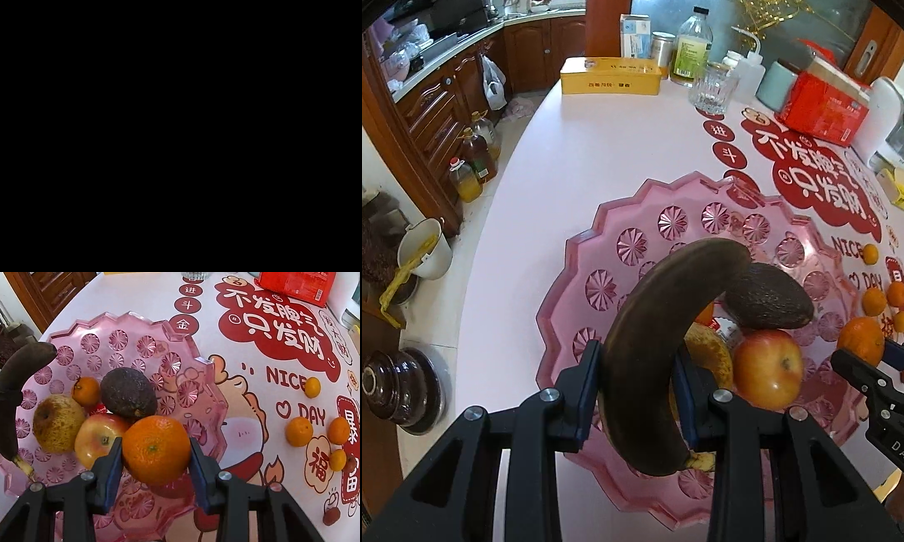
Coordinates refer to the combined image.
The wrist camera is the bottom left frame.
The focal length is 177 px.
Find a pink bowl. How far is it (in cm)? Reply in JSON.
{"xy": [184, 335], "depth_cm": 18.9}
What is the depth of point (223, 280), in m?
0.375
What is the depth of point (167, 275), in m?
0.398
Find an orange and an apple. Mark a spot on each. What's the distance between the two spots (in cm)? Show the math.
Orange: at (156, 451), depth: about 9.4 cm
Apple: at (97, 439), depth: about 15.6 cm
Offset in the image plane: about 5.6 cm
Depth offset = 15.6 - 9.4 = 6.2 cm
Total distance = sqrt(offset in the image plane^2 + depth offset^2) = sqrt(5.6^2 + 6.2^2) = 8.4 cm
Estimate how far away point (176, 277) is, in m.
0.390
